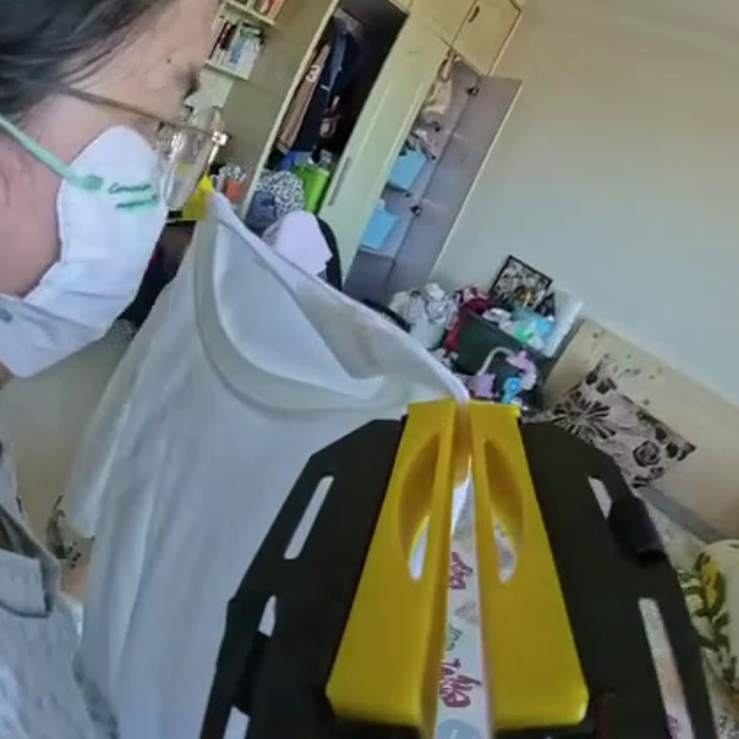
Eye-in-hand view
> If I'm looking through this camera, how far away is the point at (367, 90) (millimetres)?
2822 millimetres
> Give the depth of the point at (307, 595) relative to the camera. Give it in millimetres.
73 millimetres
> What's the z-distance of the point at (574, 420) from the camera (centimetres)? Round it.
228 centimetres
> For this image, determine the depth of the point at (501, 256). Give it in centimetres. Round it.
313 centimetres
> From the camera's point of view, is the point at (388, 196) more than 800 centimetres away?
no
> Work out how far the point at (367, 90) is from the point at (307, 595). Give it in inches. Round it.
128 inches
